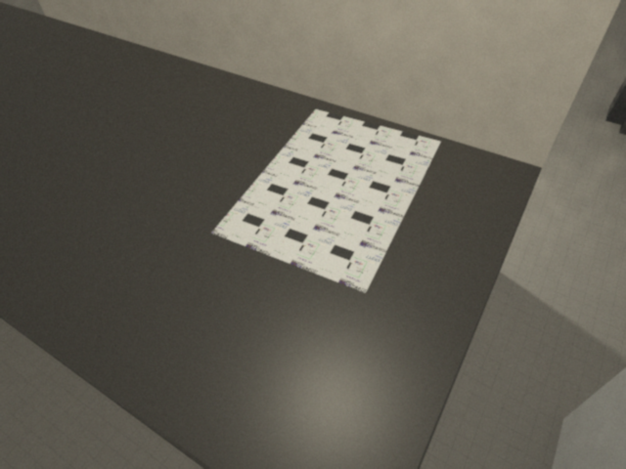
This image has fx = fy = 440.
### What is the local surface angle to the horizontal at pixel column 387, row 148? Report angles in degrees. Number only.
0

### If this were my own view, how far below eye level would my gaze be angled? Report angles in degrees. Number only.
49

